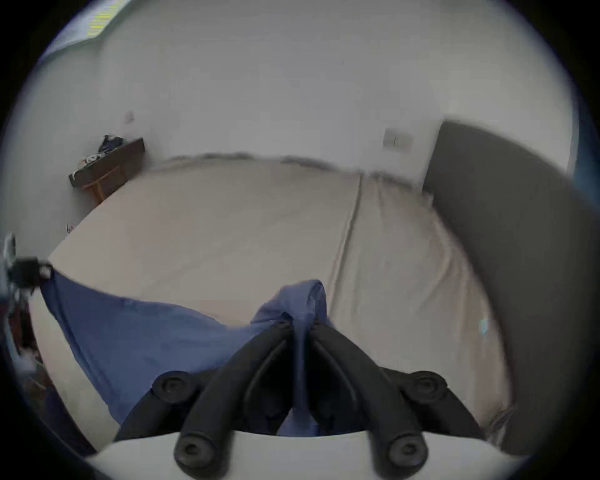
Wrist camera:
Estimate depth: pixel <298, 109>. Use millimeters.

about 843 millimeters

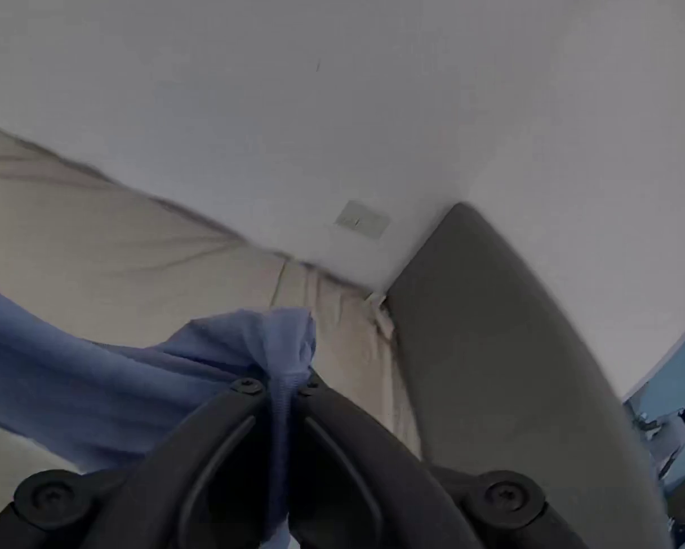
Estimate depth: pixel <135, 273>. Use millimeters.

about 697 millimeters

